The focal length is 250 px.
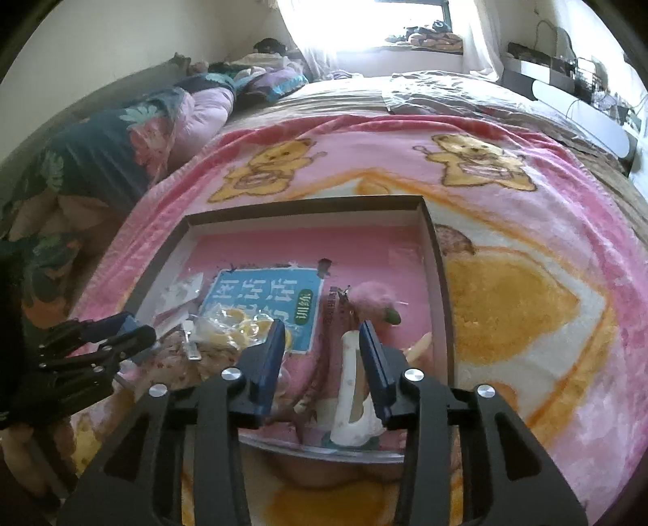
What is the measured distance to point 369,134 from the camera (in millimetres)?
441

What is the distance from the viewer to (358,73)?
1.795 meters

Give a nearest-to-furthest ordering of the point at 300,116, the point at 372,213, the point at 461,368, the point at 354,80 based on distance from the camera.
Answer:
the point at 461,368 → the point at 372,213 → the point at 300,116 → the point at 354,80

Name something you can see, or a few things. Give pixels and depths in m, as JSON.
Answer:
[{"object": "blue card", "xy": [263, 300], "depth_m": 0.222}]

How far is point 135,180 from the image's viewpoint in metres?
0.401

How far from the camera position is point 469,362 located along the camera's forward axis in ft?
0.492

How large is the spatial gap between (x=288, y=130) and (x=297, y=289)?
1.482ft

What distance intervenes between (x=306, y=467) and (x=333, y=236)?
216 millimetres

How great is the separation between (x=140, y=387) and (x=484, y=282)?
304mm

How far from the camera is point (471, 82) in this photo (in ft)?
2.865

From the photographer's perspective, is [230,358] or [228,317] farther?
[228,317]

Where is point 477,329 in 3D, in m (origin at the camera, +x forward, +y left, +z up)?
(0.164, -0.123, -0.051)

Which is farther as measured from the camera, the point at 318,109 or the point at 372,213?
the point at 318,109

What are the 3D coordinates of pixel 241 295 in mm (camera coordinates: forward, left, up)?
(230, 77, -29)

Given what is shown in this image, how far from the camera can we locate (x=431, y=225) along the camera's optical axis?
19.9cm

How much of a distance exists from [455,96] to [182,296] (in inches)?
36.43

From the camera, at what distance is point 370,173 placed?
13.50 inches

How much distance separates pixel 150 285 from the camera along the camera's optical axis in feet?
0.796
